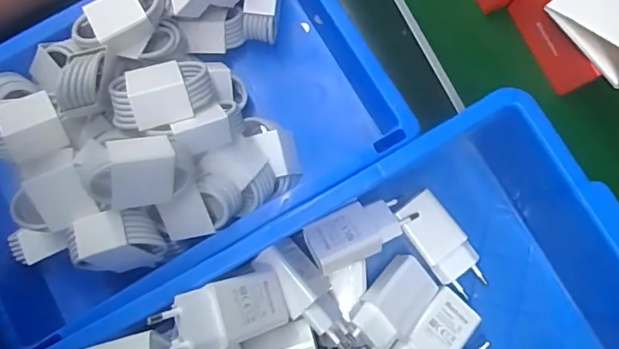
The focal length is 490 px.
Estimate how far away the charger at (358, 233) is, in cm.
35.3
